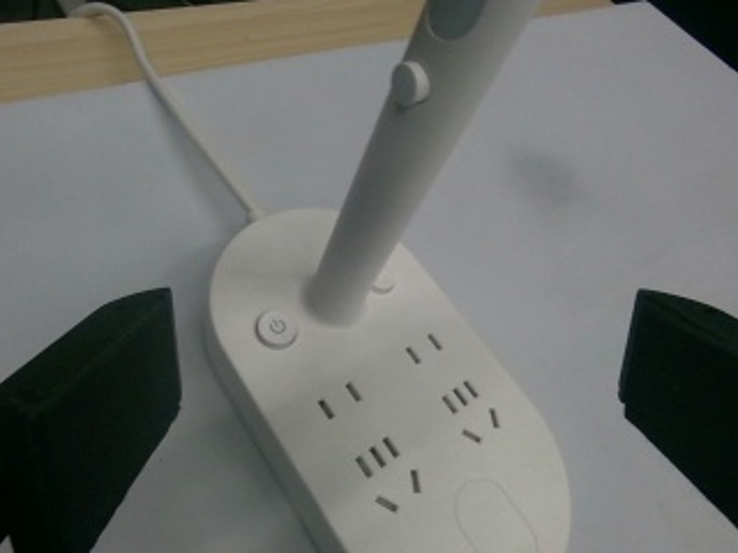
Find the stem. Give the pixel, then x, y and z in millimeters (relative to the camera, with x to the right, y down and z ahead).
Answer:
(395,173), at (7, -28, 136)

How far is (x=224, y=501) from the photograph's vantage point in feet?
0.61

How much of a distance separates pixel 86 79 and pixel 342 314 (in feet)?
0.77

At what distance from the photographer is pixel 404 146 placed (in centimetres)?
12.9

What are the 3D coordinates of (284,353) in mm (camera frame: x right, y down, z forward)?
(-32, 29, 189)

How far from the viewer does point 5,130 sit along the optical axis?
239 millimetres

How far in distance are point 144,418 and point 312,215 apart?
159 millimetres

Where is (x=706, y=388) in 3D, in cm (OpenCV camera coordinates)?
(5.1, 1.7, 7.7)

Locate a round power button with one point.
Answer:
[275, 330]

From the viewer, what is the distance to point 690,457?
0.264 ft

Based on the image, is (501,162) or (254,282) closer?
(254,282)

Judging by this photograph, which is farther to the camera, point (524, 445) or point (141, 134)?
point (141, 134)

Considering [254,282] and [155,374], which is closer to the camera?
[155,374]

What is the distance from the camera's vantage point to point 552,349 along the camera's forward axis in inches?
10.73

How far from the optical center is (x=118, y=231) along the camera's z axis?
229mm

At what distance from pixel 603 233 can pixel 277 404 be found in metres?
0.26

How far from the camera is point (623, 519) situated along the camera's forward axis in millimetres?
232

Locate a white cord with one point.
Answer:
(187, 127)

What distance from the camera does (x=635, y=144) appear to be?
0.41 meters

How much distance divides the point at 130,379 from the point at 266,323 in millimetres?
116
